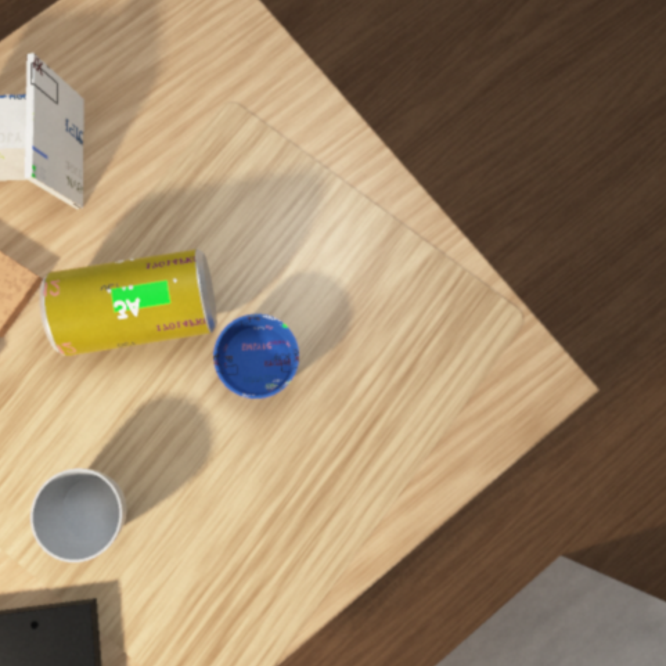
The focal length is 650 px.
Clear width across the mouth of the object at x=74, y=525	63 millimeters
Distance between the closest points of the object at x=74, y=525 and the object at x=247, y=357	108 millimeters
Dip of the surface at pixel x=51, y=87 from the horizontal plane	77°
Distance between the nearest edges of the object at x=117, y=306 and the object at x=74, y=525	87 millimeters
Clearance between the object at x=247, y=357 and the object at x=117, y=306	6 millimeters
